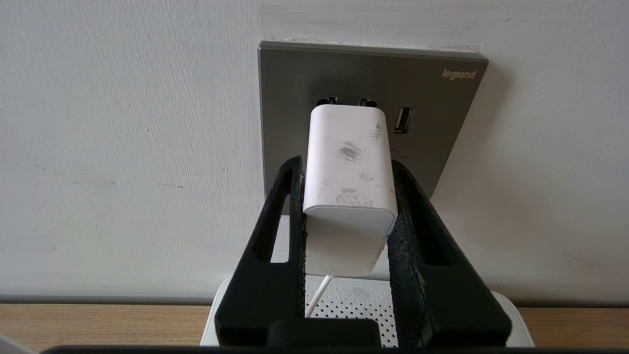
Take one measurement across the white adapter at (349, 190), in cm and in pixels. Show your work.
True size ≈ 2.9 cm
Edge pixels: (304, 190), (394, 190)
Size in pixels = 394 − 304 = 90 px
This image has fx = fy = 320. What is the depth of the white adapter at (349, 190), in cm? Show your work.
Distance from the camera = focal length × true size / size in pixels = 320 × 2.9 / 90 = 10.3 cm
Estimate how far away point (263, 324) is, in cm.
6.8
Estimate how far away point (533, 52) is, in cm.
12.7
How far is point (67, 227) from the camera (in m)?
0.195
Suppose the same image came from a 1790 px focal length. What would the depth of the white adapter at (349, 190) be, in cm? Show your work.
Distance from the camera = focal length × true size / size in pixels = 1790 × 2.9 / 90 = 57.7 cm
